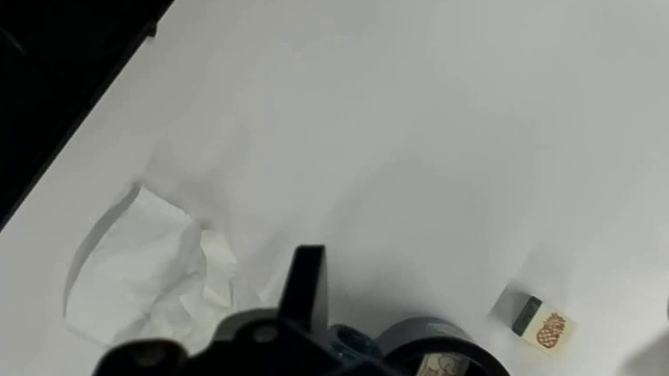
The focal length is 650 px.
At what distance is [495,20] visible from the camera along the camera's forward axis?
478 mm

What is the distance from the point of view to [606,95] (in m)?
0.47

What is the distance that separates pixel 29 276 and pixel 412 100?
1.021 ft

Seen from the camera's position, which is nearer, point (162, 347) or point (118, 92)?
point (162, 347)

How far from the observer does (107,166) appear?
49.2 centimetres

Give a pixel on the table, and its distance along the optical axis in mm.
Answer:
(517, 37), 476 mm

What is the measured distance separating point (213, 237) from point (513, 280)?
22.3cm

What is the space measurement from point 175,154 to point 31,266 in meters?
0.13

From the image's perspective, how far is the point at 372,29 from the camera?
0.48 m

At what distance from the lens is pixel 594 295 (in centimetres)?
47.0

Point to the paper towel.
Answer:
(148, 272)

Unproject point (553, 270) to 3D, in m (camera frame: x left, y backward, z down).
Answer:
(-0.163, -0.472, 0.062)

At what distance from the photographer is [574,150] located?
1.548 feet

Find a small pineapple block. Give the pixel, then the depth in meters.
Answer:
(549, 327), 0.461 meters

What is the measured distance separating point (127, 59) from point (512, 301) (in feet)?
1.11

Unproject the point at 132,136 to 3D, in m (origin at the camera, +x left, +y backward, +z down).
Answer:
(0.149, -0.491, -0.038)

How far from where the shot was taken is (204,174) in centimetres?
48.8

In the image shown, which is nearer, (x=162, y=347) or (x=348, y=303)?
(x=162, y=347)

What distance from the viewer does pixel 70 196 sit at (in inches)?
19.41
